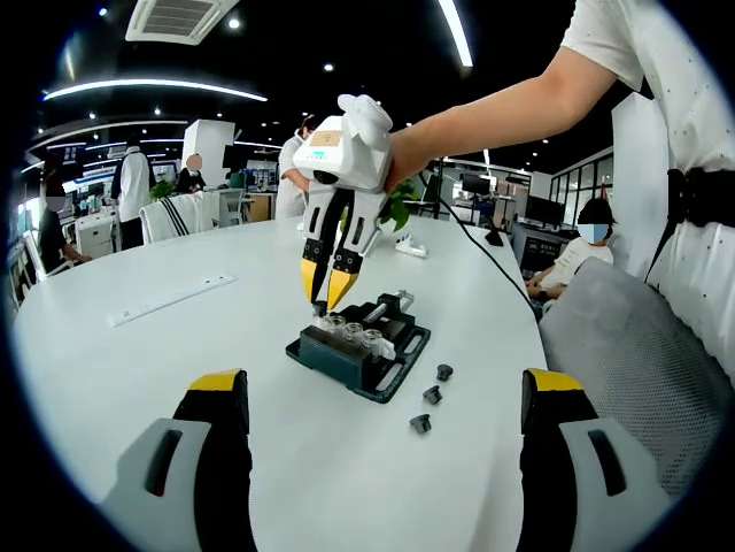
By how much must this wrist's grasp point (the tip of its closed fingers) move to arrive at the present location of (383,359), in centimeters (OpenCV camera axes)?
(0.0, 3.6, 12.9)

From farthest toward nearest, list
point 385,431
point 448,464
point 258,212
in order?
point 258,212 > point 385,431 > point 448,464

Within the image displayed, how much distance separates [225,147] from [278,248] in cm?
351.2

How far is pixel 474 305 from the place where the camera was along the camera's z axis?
0.45m

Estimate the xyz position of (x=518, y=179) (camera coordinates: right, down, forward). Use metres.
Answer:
(3.402, -2.199, 4.978)

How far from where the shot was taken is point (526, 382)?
3.46 inches

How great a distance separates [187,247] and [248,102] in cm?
482.3

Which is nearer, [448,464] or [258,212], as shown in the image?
[448,464]

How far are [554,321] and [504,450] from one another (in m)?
0.28

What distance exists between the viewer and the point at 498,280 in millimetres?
607

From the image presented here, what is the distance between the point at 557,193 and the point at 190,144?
8.78m

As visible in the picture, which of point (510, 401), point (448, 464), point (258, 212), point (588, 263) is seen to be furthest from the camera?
point (258, 212)

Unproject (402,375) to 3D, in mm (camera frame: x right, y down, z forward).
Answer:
(24, 115, 245)

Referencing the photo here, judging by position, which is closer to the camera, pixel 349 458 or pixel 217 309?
pixel 349 458

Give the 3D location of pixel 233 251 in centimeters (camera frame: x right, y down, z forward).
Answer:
(-43.3, -5.4, 62.4)

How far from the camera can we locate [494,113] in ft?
0.67

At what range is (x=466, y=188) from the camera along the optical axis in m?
4.05

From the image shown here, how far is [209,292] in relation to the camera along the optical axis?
37.0cm

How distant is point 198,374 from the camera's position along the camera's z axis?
0.19 m

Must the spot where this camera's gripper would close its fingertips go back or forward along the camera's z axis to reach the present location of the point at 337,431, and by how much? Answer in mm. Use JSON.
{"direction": "forward", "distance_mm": 56}

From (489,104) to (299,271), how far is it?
18.88 inches

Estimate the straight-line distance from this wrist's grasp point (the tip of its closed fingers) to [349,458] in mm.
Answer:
99

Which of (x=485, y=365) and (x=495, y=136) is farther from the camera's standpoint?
(x=485, y=365)

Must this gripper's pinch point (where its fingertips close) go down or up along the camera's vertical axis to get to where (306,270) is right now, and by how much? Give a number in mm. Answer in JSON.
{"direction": "up", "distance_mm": 57}

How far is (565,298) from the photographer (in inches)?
13.14

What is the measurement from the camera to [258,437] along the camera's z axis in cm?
14.7

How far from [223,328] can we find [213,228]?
2.849ft
